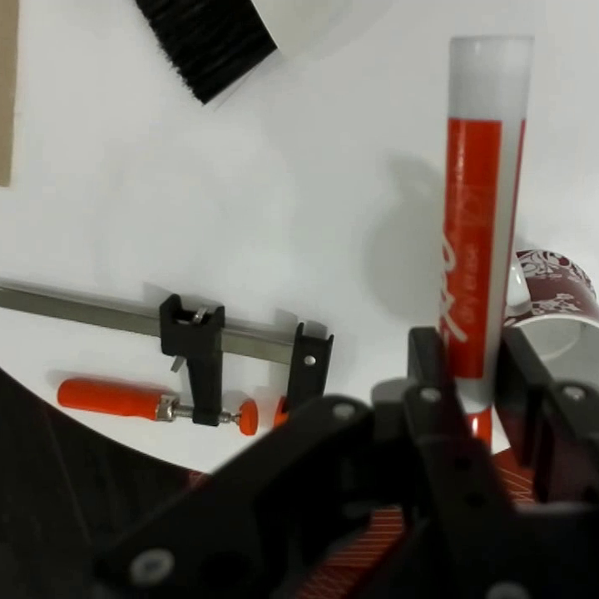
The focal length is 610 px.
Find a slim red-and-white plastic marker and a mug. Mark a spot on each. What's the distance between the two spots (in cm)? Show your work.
Slim red-and-white plastic marker: at (491, 61), depth ≈ 11.8 cm
Mug: at (553, 309), depth ≈ 32.5 cm
Offset across the image ≈ 9.5 cm
Depth offset = 32.5 − 11.8 = 20.7 cm
Total distance = √(offset across the image² + depth offset²) = √(9.5² + 20.7²) = 22.8 cm
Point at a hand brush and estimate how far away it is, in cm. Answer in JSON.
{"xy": [217, 34], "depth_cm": 34.1}
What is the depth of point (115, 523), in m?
1.625
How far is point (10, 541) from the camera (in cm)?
168.1
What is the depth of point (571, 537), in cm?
9.0
